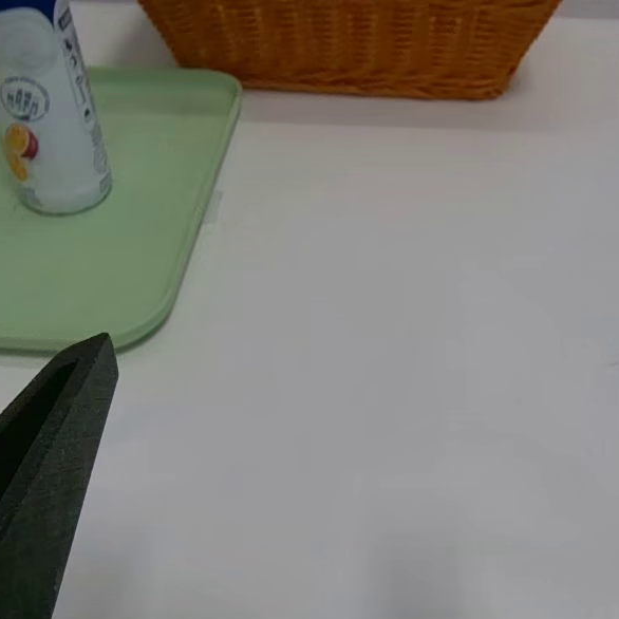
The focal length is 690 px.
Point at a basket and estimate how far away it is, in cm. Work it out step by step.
Pixel: (411, 49)
Opposite edges: (170, 49), (526, 49)
Apparent size = 526 - 170 = 356 px
Real size ~ 23.3 cm
Depth = focal length * real size / apparent size = 690 * 23.3 / 356 = 45.2 cm
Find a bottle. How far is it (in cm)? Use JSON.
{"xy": [21, 38], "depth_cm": 30.0}
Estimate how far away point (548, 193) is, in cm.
39.0
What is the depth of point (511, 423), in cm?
27.6
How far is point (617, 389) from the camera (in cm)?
28.9
